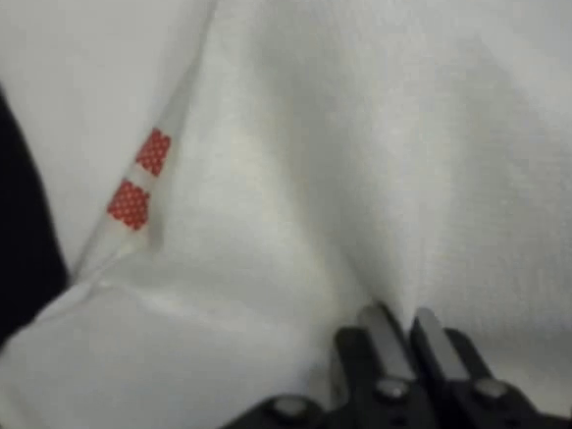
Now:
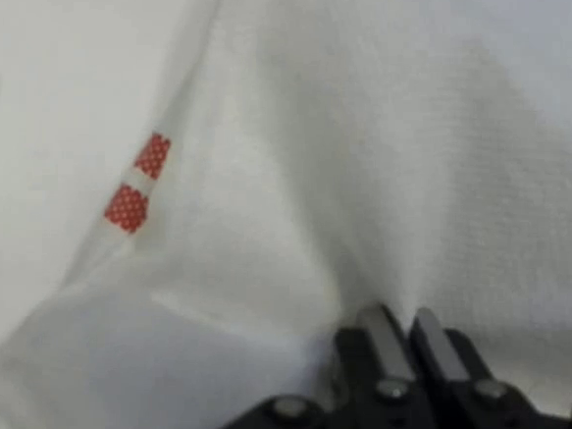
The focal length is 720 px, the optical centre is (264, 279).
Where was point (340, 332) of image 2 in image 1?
moved
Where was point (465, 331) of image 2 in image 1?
moved
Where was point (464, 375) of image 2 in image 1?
on the gripper
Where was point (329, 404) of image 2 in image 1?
moved
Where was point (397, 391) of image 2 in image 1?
on the gripper
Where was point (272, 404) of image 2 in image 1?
on the gripper
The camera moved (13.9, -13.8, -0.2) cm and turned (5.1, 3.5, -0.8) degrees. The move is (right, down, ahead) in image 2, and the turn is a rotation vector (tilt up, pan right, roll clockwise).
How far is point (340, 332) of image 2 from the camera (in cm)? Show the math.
Same point in image 1: it moved, so can't triangulate
Depth by eye ≈ 16.1 cm
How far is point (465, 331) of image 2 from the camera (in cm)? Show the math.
Same point in image 1: it moved, so can't triangulate
Depth by eye ≈ 16.8 cm
